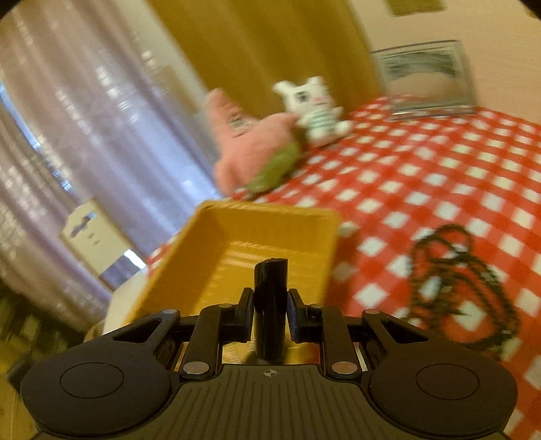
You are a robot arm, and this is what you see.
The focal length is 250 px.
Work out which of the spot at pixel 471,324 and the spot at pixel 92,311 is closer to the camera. The spot at pixel 471,324
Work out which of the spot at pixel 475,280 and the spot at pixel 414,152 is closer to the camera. The spot at pixel 475,280
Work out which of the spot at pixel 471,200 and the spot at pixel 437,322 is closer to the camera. The spot at pixel 437,322
